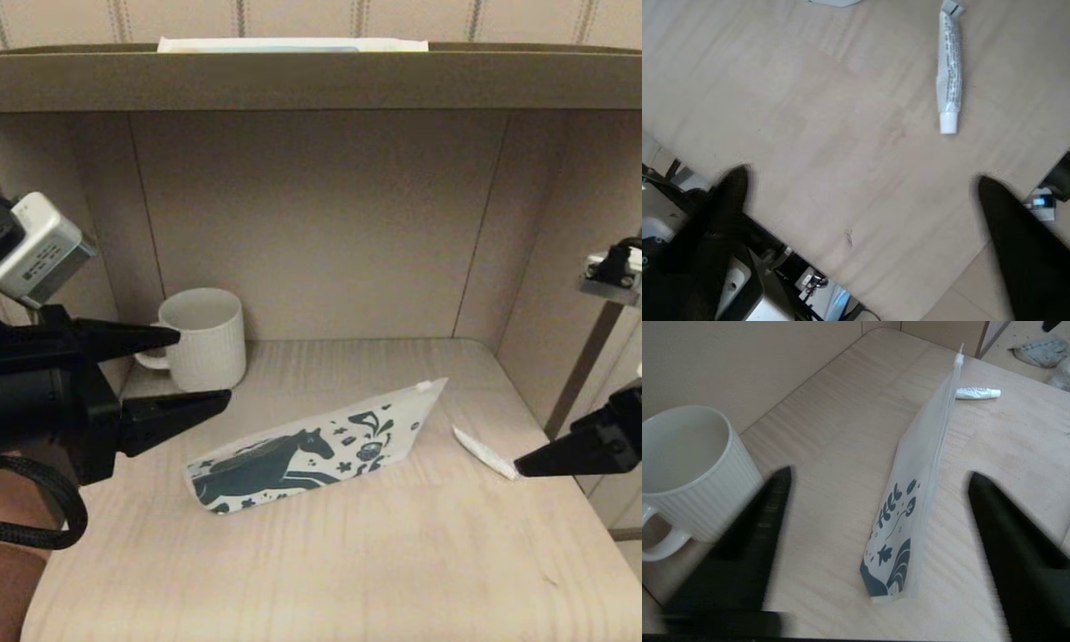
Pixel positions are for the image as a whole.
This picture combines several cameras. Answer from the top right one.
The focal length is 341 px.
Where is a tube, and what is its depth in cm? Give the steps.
Position in the image: (949, 73)
Endpoints: (936, 67), (962, 67)
Size in pixels = 962 - 936 = 26 px
Actual size: about 1.5 cm
Depth = focal length * actual size / size in pixels = 341 * 1.5 / 26 = 19.7 cm
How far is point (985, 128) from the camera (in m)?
0.20
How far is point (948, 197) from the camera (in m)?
0.21
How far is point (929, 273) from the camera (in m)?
0.21
